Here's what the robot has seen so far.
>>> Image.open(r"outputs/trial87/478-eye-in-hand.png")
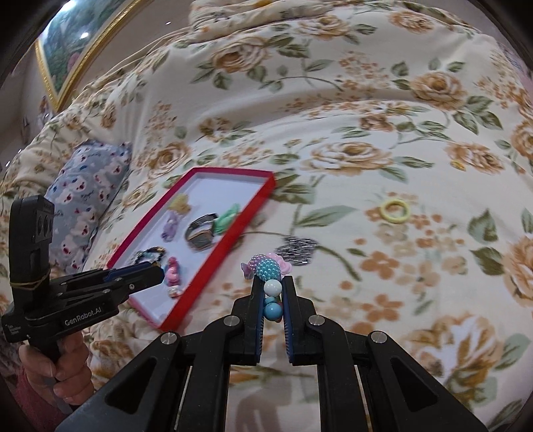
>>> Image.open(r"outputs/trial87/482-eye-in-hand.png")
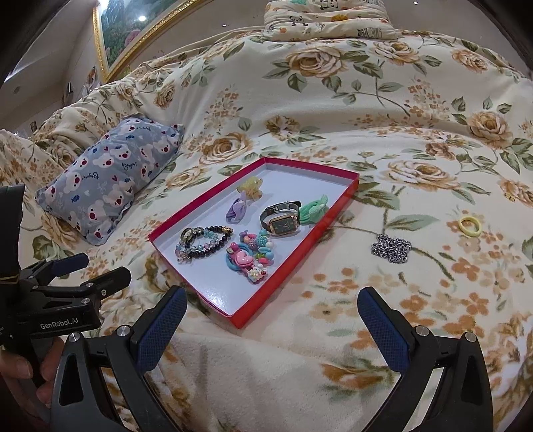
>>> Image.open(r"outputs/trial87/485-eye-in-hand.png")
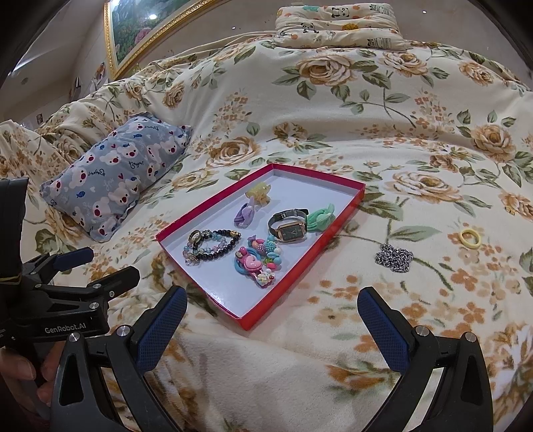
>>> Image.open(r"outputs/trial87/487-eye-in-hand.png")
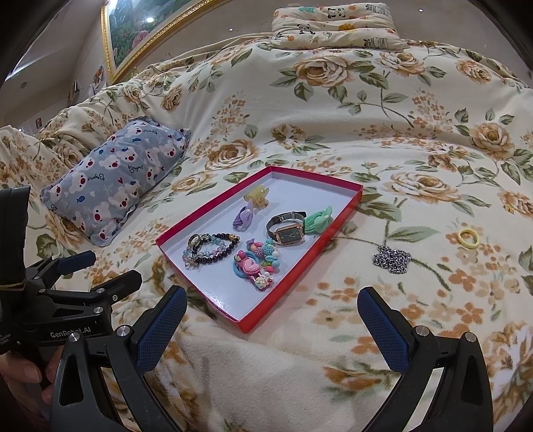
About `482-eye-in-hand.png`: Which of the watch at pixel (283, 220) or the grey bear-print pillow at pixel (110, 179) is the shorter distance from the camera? watch
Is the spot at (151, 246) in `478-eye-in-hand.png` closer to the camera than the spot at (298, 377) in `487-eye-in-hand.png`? no
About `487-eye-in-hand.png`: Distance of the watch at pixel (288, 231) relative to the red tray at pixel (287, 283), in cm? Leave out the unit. 8.0
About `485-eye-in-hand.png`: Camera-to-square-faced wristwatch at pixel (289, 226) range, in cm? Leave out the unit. 26.5
